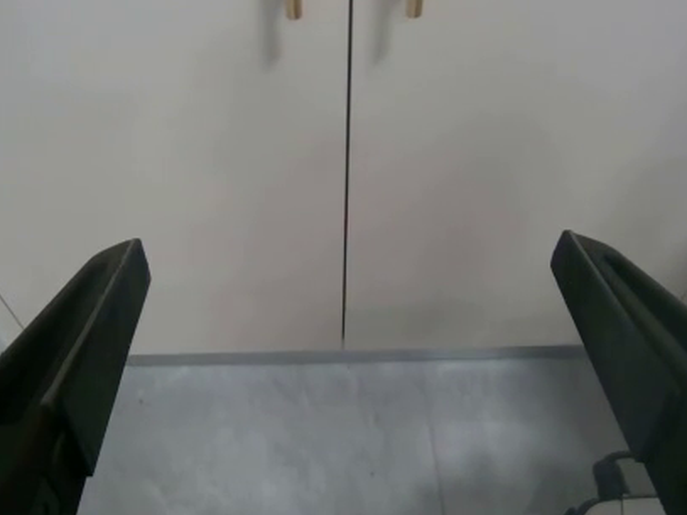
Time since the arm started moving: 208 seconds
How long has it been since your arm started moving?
It has been 208 seconds since my arm started moving.
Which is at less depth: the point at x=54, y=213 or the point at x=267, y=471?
the point at x=54, y=213
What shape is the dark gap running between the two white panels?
A thin, straight vertical line
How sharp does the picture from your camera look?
The picture looks somewhat soft and low in detail.
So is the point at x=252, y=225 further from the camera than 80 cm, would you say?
no
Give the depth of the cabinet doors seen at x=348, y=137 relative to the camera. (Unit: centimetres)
around 51.6 cm
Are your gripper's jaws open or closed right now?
Wide open
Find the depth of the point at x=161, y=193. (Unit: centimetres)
around 54.9 cm
